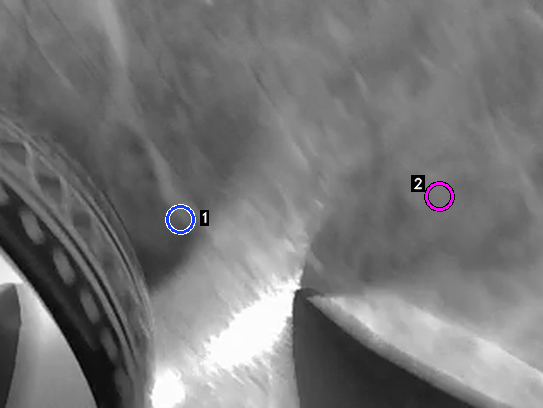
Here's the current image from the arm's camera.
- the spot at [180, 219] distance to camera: 6.1 inches
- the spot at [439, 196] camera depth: 5.5 inches
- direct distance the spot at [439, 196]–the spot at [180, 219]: 2.2 inches
